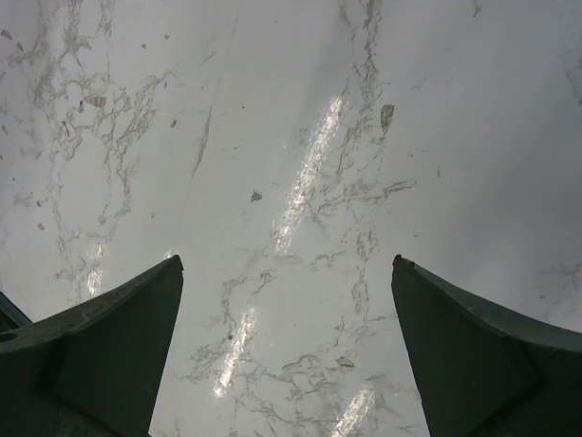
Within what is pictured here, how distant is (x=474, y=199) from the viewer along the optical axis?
0.19 meters

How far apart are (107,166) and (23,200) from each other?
0.15m

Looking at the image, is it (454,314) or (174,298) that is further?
(174,298)

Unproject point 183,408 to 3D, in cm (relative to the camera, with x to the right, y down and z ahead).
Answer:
(-10.1, 17.8, 34.8)

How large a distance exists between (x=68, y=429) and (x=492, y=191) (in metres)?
0.19

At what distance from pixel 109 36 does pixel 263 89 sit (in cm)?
14.3

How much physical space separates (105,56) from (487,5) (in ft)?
0.87

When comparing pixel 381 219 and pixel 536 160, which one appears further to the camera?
pixel 381 219

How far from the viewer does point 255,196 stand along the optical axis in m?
0.25

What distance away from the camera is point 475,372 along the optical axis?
0.08 metres

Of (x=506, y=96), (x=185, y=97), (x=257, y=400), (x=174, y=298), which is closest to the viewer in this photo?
(x=174, y=298)

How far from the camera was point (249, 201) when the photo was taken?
25.7 cm

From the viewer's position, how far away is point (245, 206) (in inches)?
10.21

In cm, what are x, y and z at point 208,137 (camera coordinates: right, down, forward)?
(-5.8, -5.7, 26.0)

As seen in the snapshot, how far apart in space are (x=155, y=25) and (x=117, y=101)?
0.07 metres

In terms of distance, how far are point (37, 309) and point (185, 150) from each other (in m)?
0.31

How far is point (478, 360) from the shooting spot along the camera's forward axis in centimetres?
8.2

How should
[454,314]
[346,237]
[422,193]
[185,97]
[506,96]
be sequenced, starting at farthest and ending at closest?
[185,97] > [346,237] > [422,193] > [506,96] > [454,314]

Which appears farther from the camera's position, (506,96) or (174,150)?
(174,150)

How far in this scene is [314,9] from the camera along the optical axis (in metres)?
0.21

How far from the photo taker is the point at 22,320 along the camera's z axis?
456 millimetres

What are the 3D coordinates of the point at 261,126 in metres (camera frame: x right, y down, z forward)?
(-0.019, -0.059, 0.239)

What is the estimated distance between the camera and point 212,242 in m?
0.28
